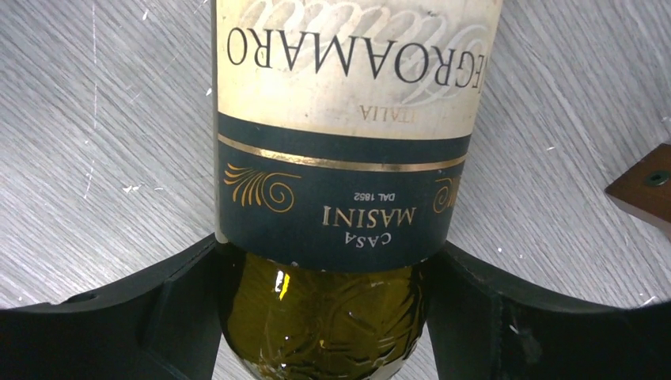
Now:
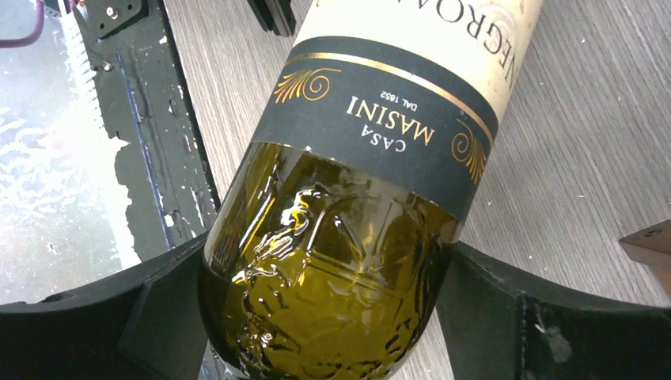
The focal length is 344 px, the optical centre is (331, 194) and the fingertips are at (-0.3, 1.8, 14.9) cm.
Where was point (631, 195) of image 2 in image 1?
[615, 125]
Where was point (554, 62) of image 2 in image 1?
out of view
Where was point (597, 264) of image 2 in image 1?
[581, 229]
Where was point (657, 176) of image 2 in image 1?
[647, 84]
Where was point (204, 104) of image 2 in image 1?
out of view
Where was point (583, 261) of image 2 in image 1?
[565, 231]
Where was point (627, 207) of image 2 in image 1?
[610, 144]
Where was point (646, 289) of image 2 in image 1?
[639, 236]
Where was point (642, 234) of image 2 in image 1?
[639, 182]
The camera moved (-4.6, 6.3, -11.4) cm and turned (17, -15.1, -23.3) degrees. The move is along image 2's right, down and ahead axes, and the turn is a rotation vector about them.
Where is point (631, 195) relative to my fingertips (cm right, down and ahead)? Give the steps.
Same point in image 1: (615, 125)
Lens distortion: small
Without the rotation = (615, 125) rotated by (-17, 15.1, 23.3) degrees = (816, 408)
Disparity in y = 408 - 195 = 213 px
Pixels from centre = 408 - 194 = 214 px
Depth = (focal length * move down - pixels from centre * move ahead) / disparity = (344 * 6.3 - 214 * (-11.4)) / 213 = (2167.2 - (-2439.6)) / 213 = 4606.8 / 213 = 21.6 cm
Right of the camera ≈ 19.2 cm
Down from the camera ≈ 0.1 cm
Offset = (right, down, depth) - fingertips = (19.2, 0.1, 21.6) - (-0.3, 1.8, 14.9) = (19.5, -1.7, 6.7) cm
If I closed now, would that point be between the fingertips? no
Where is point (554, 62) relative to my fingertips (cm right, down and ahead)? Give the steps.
Same point in image 1: out of view, so can't triangulate
Depth by eye ≈ 22.9 cm
Right of the camera ≈ 15.1 cm
Down from the camera ≈ -8.9 cm
Offset = (right, down, depth) - fingertips = (15.1, -8.9, 22.9) - (-0.3, 1.8, 14.9) = (15.4, -10.7, 8.0) cm
If I closed now, would that point be between the fingertips? no
